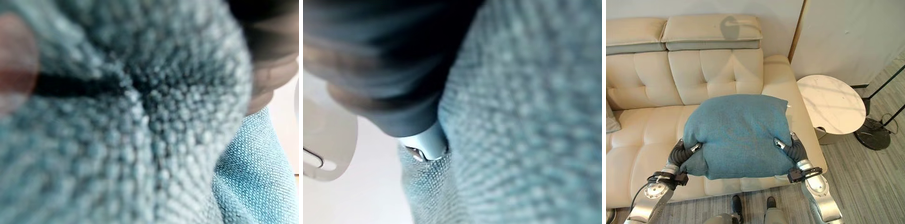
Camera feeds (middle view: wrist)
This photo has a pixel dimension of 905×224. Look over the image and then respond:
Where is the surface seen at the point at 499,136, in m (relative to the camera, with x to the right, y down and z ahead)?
(0.015, 0.008, 0.063)

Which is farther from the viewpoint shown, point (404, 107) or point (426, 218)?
point (426, 218)

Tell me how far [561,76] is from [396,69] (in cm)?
4.6

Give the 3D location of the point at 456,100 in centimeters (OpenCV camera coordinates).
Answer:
(0.2, -0.5, 7.7)

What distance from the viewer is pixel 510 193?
6.1 cm

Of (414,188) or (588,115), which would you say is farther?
(414,188)

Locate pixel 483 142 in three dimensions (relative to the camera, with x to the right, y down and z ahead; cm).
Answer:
(1.1, 1.1, 6.7)

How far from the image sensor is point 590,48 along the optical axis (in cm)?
4.4

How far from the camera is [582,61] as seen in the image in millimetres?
45

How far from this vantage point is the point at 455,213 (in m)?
0.083

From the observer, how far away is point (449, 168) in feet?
0.315

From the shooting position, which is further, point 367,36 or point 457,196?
point 457,196

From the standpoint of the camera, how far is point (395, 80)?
0.216ft

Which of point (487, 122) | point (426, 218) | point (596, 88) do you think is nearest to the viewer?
point (596, 88)

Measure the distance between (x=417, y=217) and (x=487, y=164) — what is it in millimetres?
69

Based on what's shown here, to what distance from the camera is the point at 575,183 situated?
0.047 meters

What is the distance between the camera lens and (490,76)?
0.062 m

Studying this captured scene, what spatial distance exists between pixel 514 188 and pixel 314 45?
0.263ft

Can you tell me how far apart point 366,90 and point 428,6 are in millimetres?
36

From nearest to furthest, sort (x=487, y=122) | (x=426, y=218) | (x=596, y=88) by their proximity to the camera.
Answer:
(x=596, y=88), (x=487, y=122), (x=426, y=218)

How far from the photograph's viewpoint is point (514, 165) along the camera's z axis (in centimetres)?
6.0

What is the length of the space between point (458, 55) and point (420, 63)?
0.60 inches

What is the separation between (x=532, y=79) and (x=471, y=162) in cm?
3.8
